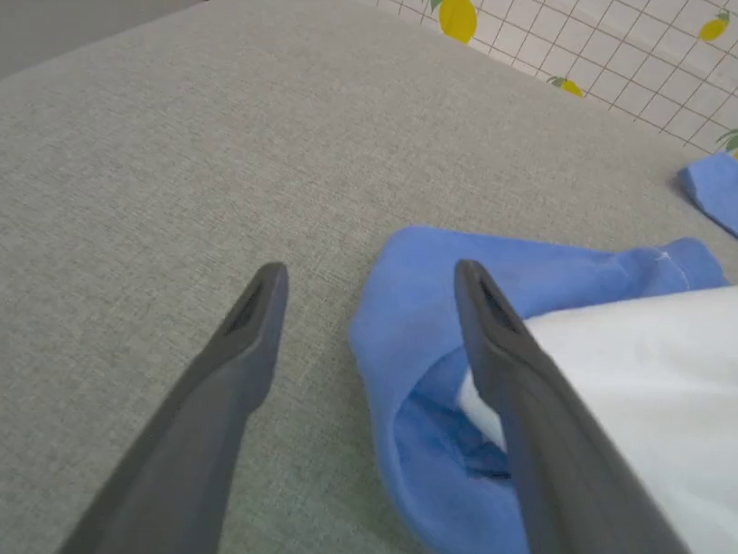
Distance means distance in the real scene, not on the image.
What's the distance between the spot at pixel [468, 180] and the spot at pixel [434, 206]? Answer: 3.3cm.
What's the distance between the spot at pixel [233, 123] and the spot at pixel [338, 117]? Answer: 6.0cm.
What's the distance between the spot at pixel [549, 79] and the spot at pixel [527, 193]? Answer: 70.3cm.
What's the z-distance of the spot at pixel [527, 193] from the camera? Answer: 24.1cm.
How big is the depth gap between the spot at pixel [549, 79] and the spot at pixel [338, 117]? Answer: 56.2cm.
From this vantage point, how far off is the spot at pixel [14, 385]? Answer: 13.6cm.
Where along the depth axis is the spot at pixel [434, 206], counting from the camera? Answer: 21.7cm.
